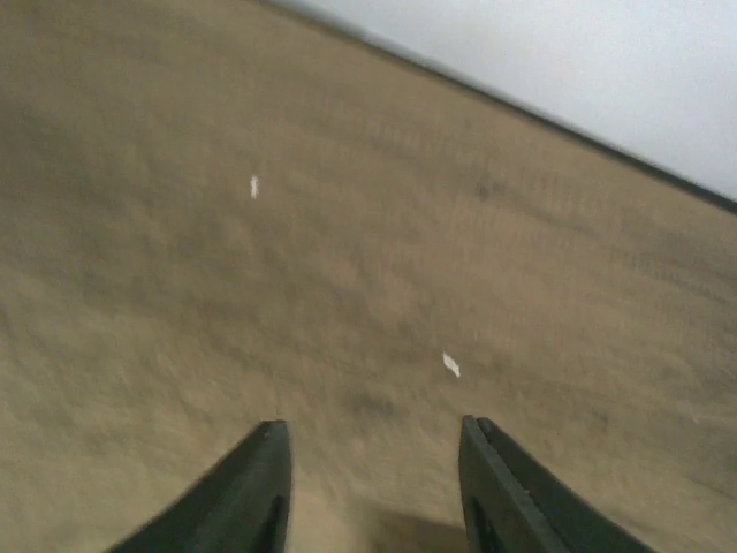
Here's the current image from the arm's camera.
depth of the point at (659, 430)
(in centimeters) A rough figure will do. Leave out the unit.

34

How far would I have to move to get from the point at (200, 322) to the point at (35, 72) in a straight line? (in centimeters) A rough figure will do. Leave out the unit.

21

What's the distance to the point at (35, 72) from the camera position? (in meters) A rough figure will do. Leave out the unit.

0.30

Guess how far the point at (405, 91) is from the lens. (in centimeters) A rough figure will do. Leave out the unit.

38

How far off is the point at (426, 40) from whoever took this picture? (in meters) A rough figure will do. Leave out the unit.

0.38

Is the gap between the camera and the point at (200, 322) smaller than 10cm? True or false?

false

